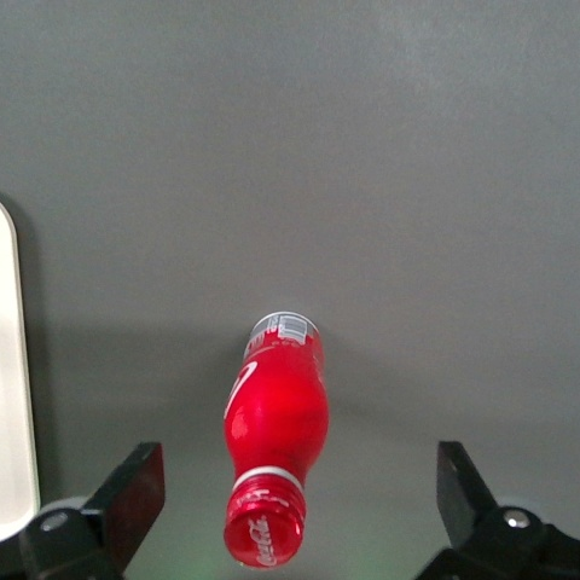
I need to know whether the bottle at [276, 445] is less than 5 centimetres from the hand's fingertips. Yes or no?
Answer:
Yes.
